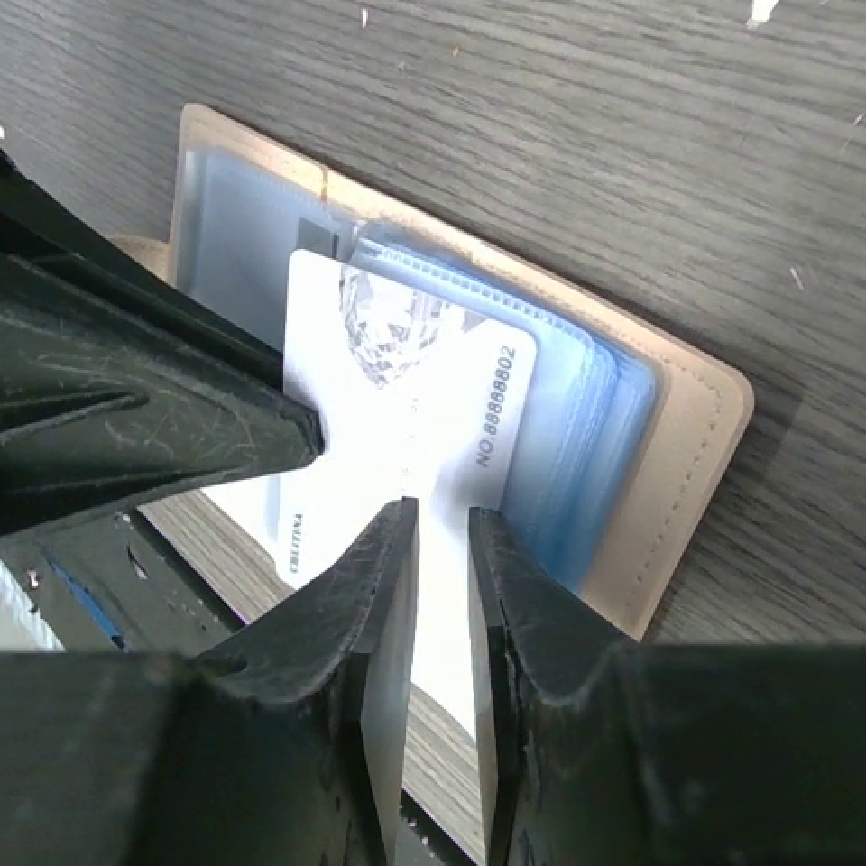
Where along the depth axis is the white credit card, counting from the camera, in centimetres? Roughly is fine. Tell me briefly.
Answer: 15 cm from the camera.
